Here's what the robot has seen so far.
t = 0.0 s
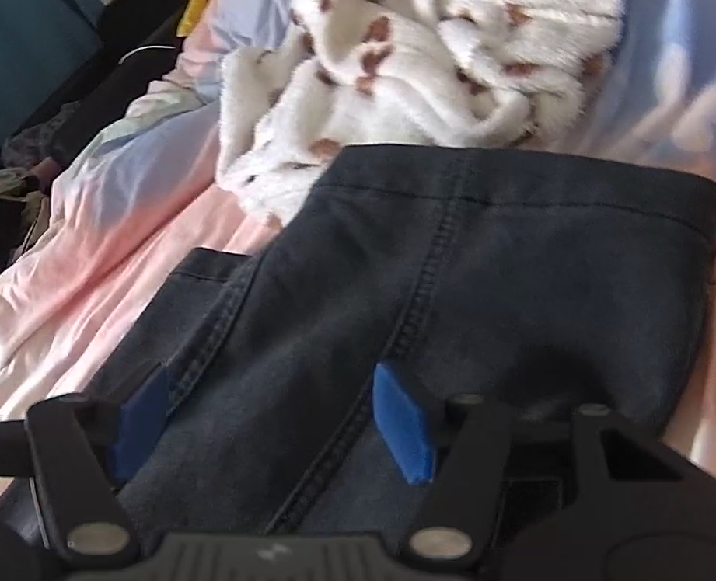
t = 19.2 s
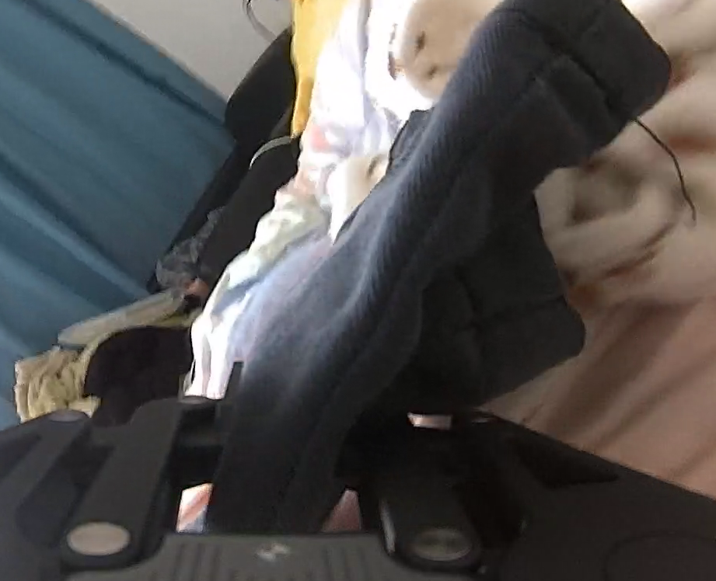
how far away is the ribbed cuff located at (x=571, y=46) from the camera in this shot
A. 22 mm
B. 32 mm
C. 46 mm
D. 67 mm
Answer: D
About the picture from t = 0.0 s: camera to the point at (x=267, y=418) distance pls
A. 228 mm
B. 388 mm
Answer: A
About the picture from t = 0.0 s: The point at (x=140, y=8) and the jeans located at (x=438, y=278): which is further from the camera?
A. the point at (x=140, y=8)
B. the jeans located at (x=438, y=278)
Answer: A
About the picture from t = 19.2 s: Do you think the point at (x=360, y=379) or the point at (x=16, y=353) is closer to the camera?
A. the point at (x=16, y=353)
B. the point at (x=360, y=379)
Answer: B
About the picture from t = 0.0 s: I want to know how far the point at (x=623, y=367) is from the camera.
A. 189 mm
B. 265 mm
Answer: A
